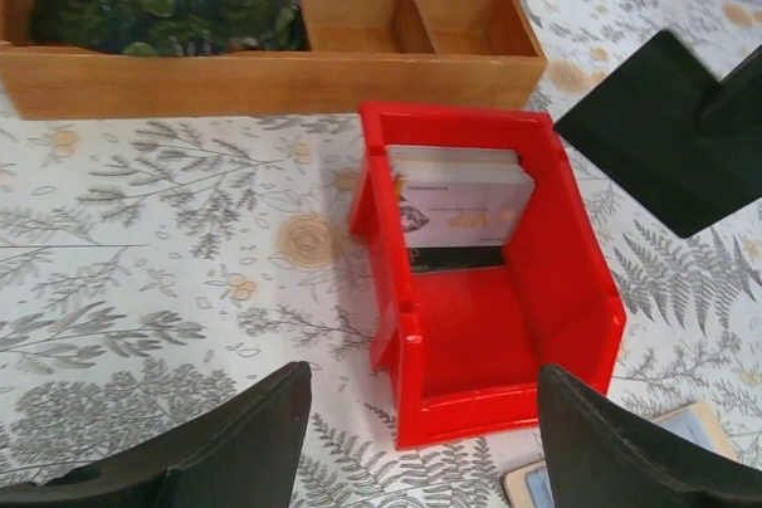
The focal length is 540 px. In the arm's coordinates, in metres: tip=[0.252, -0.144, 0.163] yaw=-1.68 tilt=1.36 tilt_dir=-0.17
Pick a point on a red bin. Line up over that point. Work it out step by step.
Red bin: at (479, 323)
Spot straight below the gripper: (349, 475)
Offset right in the picture ≈ 0.075 m
Offset up in the picture ≈ 0.097 m
Picture right, in the arm's axes = (cos(yaw), sin(yaw)) = (cos(-1.68), sin(-1.68)) = (-0.109, -0.994)
Picture up, in the arm's axes = (-sin(yaw), cos(yaw)) = (0.994, -0.109)
Move = offset right × picture right + offset up × picture up = 0.075 × (-0.109, -0.994) + 0.097 × (0.994, -0.109) = (0.088, -0.085) m
Target = tip + move = (0.252, -0.144) + (0.088, -0.085) = (0.340, -0.229) m
Distance to move = √(0.088² + (-0.085)²) = 0.122 m
Already lined up (within 0.02 m)? 0.122 ≥ 0.02, so no
